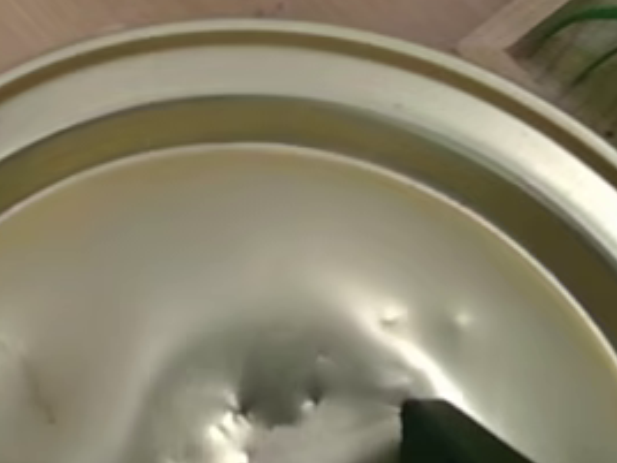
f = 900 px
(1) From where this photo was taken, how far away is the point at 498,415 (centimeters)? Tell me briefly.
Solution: Approximately 13 cm.
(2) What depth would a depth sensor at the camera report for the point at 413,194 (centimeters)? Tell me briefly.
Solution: Close to 15 cm.
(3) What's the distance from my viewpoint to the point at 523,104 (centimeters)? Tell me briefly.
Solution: The camera is 14 cm from the point at 523,104.
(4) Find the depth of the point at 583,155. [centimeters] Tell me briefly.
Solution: Depth: 14 cm.
